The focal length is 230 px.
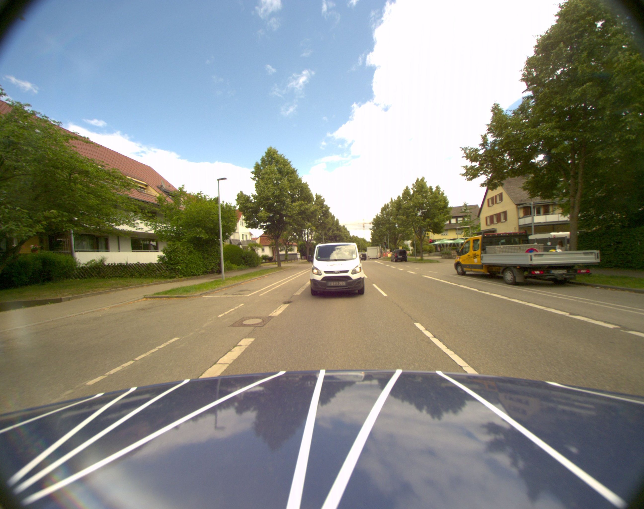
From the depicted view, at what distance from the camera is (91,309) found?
7677 millimetres

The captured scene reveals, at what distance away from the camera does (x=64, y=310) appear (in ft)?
24.5

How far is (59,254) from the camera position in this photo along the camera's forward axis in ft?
47.6

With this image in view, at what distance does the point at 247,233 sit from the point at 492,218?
42701 mm

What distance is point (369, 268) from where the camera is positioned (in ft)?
74.2

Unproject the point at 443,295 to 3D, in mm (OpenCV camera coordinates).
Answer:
(4434, 1424, 8314)

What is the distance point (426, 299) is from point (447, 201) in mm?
23787

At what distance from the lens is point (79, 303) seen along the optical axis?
27.4 ft

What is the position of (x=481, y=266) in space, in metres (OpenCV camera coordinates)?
(7.69, 0.45, 11.01)

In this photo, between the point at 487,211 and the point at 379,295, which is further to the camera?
the point at 487,211

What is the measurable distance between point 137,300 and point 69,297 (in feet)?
8.47

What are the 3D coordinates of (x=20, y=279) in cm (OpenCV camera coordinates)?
(-1490, 111, 1110)

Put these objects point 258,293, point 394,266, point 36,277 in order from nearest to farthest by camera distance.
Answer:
point 258,293, point 36,277, point 394,266

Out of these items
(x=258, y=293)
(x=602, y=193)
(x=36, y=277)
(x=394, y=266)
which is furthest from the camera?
(x=394, y=266)

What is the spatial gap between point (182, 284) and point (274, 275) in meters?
6.84

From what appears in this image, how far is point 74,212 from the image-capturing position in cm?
873

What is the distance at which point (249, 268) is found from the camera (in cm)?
2384

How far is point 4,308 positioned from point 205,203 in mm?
11578

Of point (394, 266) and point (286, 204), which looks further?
point (394, 266)

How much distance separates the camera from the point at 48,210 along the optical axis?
7.50 metres

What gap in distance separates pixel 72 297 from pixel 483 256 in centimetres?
1752

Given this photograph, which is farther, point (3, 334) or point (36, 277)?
point (36, 277)

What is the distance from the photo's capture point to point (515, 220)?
91.7ft
